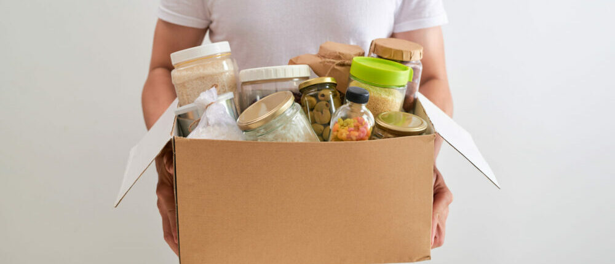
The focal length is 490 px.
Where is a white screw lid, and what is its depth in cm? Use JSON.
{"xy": [274, 72], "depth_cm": 66.6}
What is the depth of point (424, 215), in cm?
60.9
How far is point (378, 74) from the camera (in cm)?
64.1
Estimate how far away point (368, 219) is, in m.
0.597
